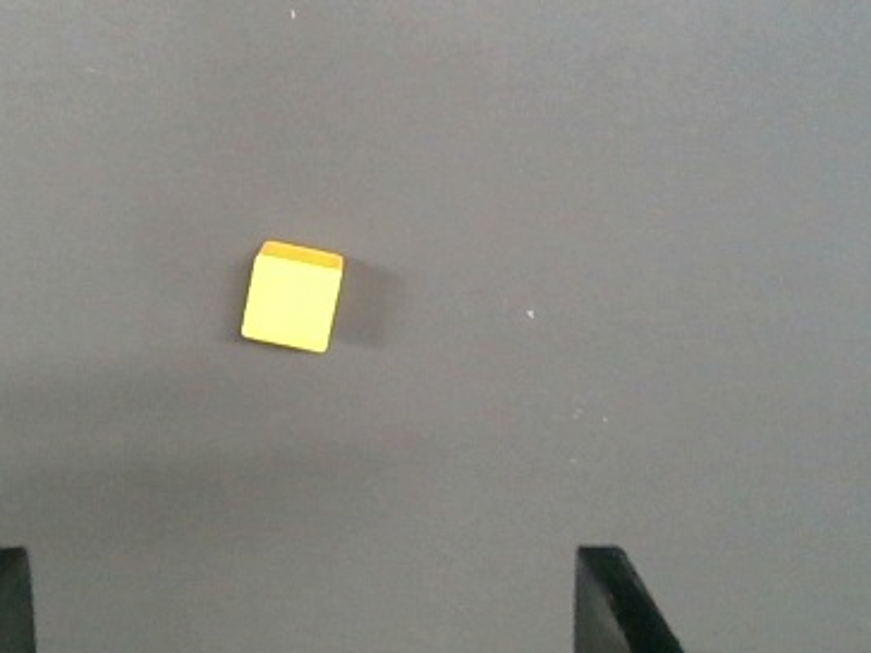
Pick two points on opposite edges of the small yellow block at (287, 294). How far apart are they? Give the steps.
True size ~ 5.0 cm
Opposite edges: (249, 287), (336, 305)
Apparent size = sqrt((336 - 249)**2 + (305 - 287)**2) = 89 px
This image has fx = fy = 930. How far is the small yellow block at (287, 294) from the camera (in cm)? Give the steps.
Depth = focal length * true size / apparent size = 930 * 5.0 / 89 = 52.2 cm
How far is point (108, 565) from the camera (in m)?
0.618
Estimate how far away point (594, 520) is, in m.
0.606
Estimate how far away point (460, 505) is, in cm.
60.6
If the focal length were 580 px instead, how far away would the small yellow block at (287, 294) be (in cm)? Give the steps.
Depth = focal length * true size / apparent size = 580 * 5.0 / 89 = 32.6 cm
